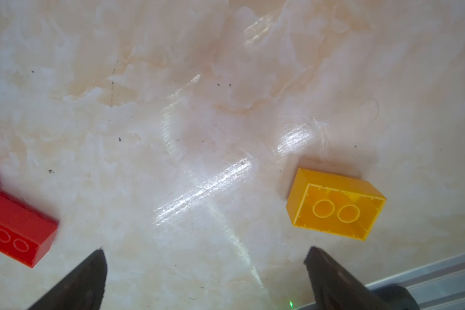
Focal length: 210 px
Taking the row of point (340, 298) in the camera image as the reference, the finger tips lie above it.
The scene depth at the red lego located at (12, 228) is 167 millimeters.
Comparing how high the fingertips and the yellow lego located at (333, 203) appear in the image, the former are lower.
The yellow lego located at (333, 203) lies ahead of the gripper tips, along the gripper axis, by 39 millimeters.
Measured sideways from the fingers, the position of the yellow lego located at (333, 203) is 82 millimeters right.
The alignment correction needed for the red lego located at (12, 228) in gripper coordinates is 154 millimeters left and 45 millimeters down.
